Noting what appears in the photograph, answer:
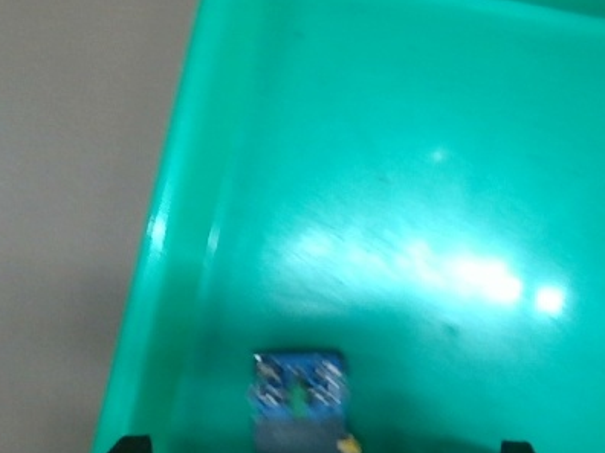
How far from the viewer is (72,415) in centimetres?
25.3

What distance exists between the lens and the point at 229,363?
0.817ft

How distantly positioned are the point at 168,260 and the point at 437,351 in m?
0.114

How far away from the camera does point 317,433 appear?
8.40 inches

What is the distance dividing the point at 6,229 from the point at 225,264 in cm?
9.5

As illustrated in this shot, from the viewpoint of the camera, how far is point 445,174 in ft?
0.816

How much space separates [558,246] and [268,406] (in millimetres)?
135

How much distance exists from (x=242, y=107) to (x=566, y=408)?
0.186 m

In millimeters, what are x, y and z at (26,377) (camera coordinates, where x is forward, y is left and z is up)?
(257, 114, -63)

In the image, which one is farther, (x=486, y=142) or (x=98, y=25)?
(x=98, y=25)

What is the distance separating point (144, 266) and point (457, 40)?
0.533 ft

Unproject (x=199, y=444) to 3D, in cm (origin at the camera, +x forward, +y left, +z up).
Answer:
(24.6, 4.2, -9.0)

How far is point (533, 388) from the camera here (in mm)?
233

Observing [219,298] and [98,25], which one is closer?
[219,298]

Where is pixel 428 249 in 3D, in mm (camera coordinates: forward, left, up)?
(245, -53, -10)

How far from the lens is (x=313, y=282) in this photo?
0.249m

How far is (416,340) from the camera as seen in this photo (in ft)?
0.792

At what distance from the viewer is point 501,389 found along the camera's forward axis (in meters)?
0.235

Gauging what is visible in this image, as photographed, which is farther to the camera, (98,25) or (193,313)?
(98,25)

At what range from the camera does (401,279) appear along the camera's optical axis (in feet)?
0.805

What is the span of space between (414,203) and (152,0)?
14.8cm
